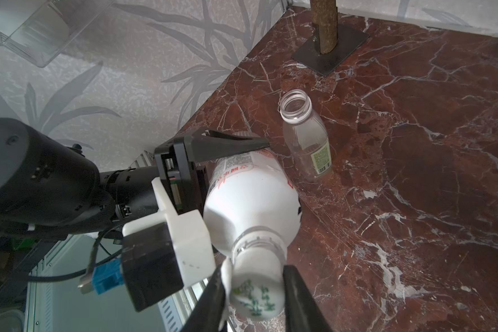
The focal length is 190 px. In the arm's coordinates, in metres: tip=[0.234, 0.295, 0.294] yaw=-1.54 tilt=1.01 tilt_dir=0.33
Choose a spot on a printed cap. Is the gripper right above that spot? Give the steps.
Printed cap: at (255, 295)
Where the gripper would land: (256, 272)
Gap right in the image ≈ 0.006 m
Gap up in the image ≈ -0.008 m
Image right, in the arm's axes = (cos(yaw), sin(yaw)) = (cos(-1.54), sin(-1.54)) = (0.031, -1.000)
Image up, in the arm's axes = (-sin(yaw), cos(yaw)) = (1.000, 0.031)
Move = gap right × image right + gap up × image up = 0.006 × (0.031, -1.000) + (-0.008) × (1.000, 0.031) = (-0.008, -0.006) m
Goal = tip + move = (0.234, 0.295) + (-0.008, -0.006) = (0.226, 0.289) m
Distance to move = √((-0.008)² + (-0.006)²) = 0.010 m
Lined up (within 0.02 m)? 0.010 < 0.02, so yes
